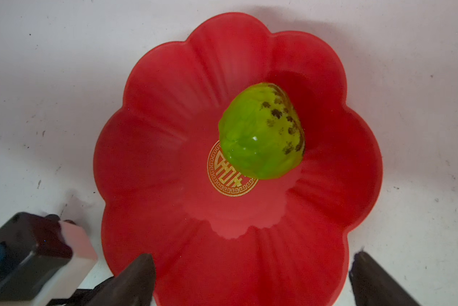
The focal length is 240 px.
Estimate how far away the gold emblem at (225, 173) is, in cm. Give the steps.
True size ≈ 5.5 cm
Edge pixels: (208, 156), (246, 193)
Size in the image = sqrt((246 - 208)^2 + (193 - 156)^2) = 53 px
Depth = focal length * true size / size in the image = 240 * 5.5 / 53 = 24.9 cm
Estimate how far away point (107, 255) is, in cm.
21.4
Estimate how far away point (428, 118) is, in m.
0.215
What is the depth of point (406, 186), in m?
0.209
